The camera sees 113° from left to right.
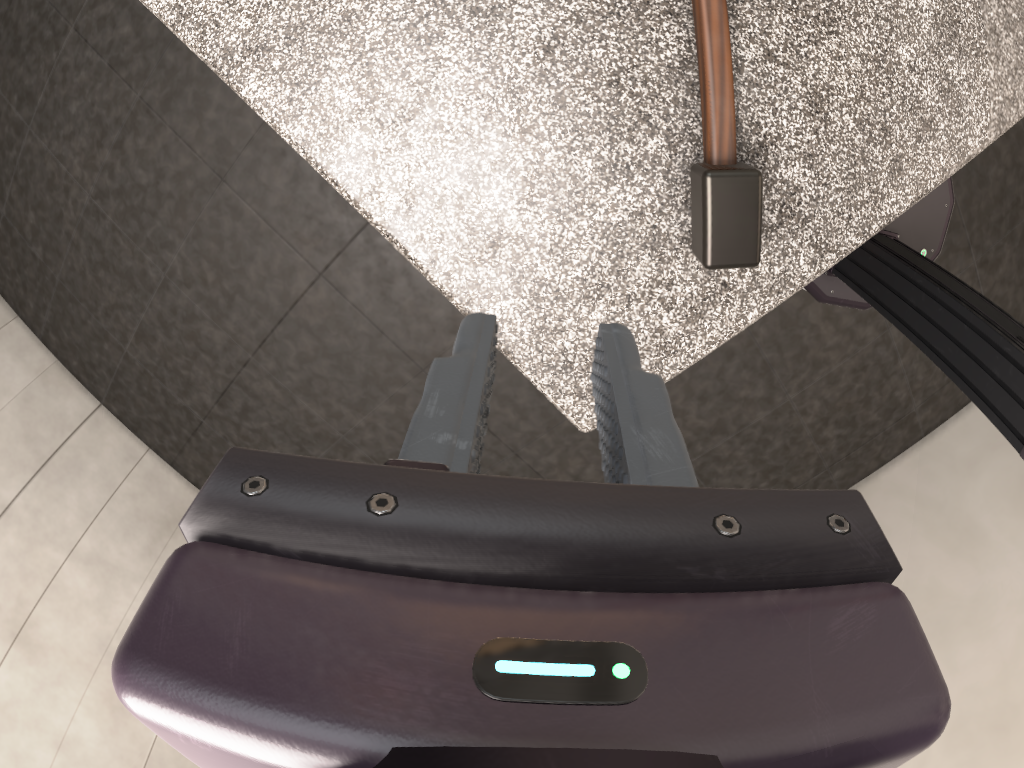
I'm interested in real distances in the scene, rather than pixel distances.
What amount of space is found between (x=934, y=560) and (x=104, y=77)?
2961 mm

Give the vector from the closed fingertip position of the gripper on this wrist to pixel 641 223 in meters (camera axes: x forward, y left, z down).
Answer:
(0.345, -0.123, -0.153)

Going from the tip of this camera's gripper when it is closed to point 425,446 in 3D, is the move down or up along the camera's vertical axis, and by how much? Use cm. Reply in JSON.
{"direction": "down", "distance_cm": 2.4}

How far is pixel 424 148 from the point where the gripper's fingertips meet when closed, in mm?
398

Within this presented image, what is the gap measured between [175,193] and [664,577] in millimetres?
1621

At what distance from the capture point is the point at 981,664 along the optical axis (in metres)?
0.89

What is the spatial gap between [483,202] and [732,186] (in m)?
0.24

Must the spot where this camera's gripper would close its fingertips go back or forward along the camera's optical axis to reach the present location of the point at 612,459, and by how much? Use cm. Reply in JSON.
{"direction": "back", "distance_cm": 4.8}

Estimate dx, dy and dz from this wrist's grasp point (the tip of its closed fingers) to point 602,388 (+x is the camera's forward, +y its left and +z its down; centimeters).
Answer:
(-2.5, -1.4, 1.3)

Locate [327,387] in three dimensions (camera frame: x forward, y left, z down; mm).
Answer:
(1544, 571, 11)

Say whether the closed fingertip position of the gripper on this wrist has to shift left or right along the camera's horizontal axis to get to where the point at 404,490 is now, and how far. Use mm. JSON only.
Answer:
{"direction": "left", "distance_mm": 26}

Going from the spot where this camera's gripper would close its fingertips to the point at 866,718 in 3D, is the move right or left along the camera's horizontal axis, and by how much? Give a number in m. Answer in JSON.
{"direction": "right", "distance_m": 0.031}

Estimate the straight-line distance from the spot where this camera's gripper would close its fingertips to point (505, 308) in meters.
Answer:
0.41

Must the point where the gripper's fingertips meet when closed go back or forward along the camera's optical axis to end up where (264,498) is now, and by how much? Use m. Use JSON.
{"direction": "back", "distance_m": 0.093}

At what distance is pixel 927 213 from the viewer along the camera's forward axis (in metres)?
0.88

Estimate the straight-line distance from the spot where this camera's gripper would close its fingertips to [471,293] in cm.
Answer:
41.2

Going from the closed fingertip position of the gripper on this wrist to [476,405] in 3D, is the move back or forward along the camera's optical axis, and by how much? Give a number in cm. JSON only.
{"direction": "back", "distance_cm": 4.7}

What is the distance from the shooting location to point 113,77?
100.8 centimetres

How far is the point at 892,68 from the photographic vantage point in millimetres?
380

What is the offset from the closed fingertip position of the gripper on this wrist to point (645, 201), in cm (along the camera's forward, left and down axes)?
(33.2, -12.5, -17.3)
